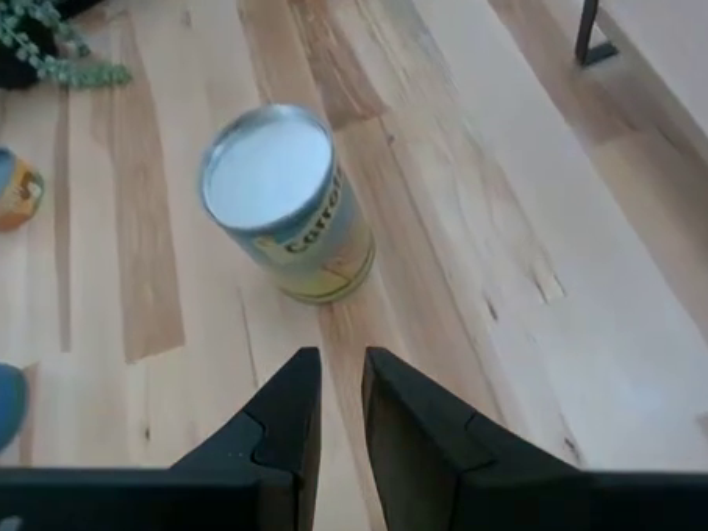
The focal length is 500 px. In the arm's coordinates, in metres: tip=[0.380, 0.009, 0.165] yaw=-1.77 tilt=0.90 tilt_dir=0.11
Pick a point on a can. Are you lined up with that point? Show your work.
Can: at (282, 205)
Where the gripper would land, going straight down: (439, 468)
Error right in the picture ≈ -0.044 m
Error up in the picture ≈ 0.099 m
Picture right, in the arm's axes = (cos(yaw), sin(yaw)) = (cos(-1.77), sin(-1.77)) = (-0.198, -0.980)
Picture up, in the arm's axes = (-sin(yaw), cos(yaw)) = (0.980, -0.198)
Move = error right · picture right + error up · picture up = -0.044 · (-0.198, -0.980) + 0.099 · (0.980, -0.198) = (0.106, 0.024) m
Goal = tip + move = (0.380, 0.009) + (0.106, 0.024) = (0.486, 0.033) m
Distance to move = √(0.106² + 0.024²) = 0.109 m
Lined up (within 0.02 m)? 0.109 ≥ 0.02, so no
